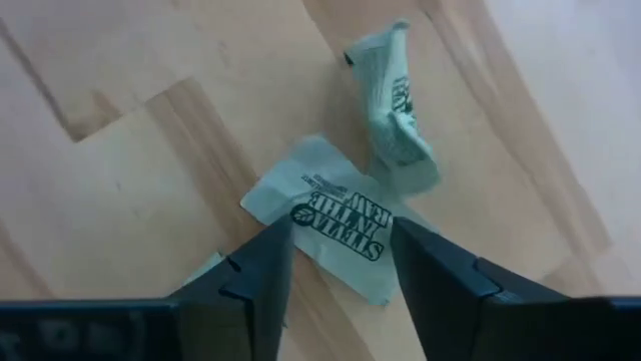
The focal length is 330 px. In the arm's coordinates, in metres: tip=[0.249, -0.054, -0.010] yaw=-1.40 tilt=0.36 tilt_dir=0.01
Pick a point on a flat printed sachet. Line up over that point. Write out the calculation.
Flat printed sachet: at (333, 219)
Going straight down, the gripper lands at: (349, 234)
Error right in the image ~ -0.006 m
Error up in the image ~ 0.005 m
Image right, in the arm's axes = (cos(yaw), sin(yaw)) = (cos(-1.40), sin(-1.40)) = (0.170, -0.985)
Image up, in the arm's axes = (-sin(yaw), cos(yaw)) = (0.985, 0.170)
Move = error right * image right + error up * image up = -0.006 * (0.170, -0.985) + 0.005 * (0.985, 0.170) = (0.004, 0.007) m
Goal = tip + move = (0.249, -0.054) + (0.004, 0.007) = (0.253, -0.047) m
Length of the move = sqrt(0.004**2 + 0.007**2) = 0.008 m
Already lined up (within 0.02 m)? 0.008 < 0.02, so yes
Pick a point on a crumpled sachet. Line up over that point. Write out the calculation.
Crumpled sachet: at (397, 108)
Going straight down, the gripper lands at: (349, 234)
Error right in the image ~ 0.013 m
Error up in the image ~ 0.039 m
Image right, in the arm's axes = (cos(yaw), sin(yaw)) = (cos(-1.40), sin(-1.40)) = (0.170, -0.985)
Image up, in the arm's axes = (-sin(yaw), cos(yaw)) = (0.985, 0.170)
Move = error right * image right + error up * image up = 0.013 * (0.170, -0.985) + 0.039 * (0.985, 0.170) = (0.041, -0.006) m
Goal = tip + move = (0.249, -0.054) + (0.041, -0.006) = (0.290, -0.060) m
Length of the move = sqrt(0.041**2 + (-0.006)**2) = 0.041 m
Already lined up (within 0.02 m)? 0.041 >= 0.02, so no
